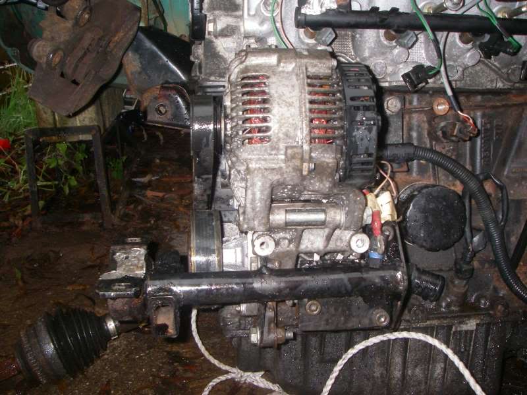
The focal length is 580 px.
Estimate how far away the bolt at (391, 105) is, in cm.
72.0
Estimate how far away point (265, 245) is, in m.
0.608
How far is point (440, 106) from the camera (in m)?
0.730
